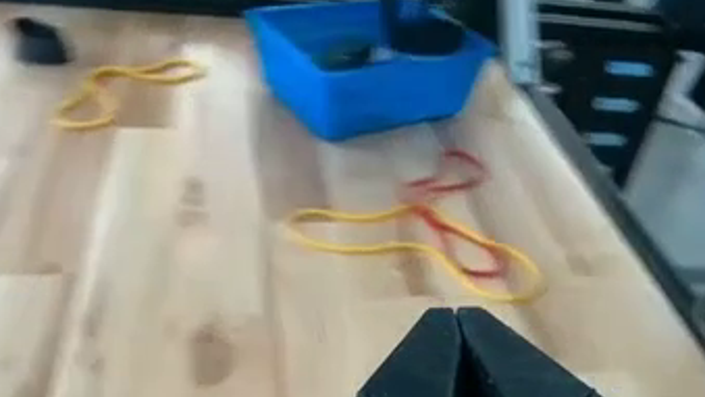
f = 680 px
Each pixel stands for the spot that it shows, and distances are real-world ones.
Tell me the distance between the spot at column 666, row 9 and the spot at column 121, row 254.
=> Straight-line distance, the spot at column 666, row 9 to the spot at column 121, row 254: 0.633 m.
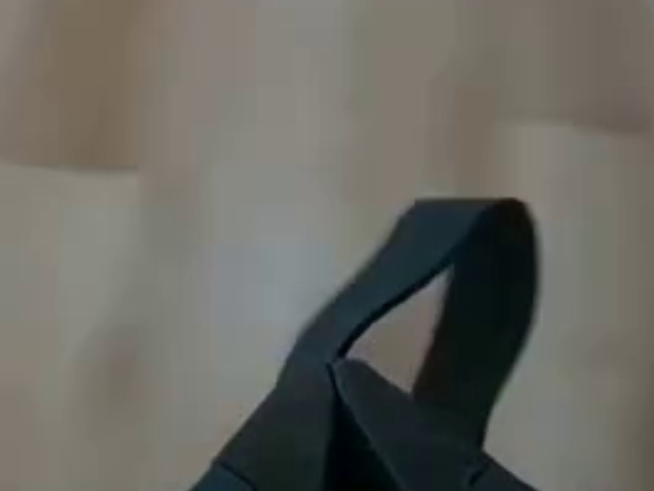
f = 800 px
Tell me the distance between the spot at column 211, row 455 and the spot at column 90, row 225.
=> Straight-line distance, the spot at column 211, row 455 to the spot at column 90, row 225: 0.057 m.
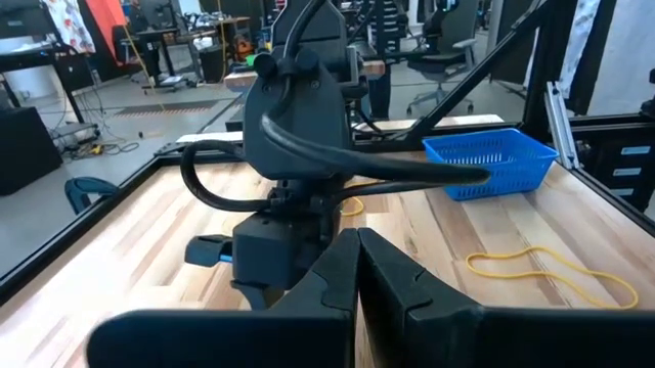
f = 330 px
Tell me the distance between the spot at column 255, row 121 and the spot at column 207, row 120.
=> Straight-line distance, the spot at column 255, row 121 to the spot at column 207, row 120: 4.090 m.
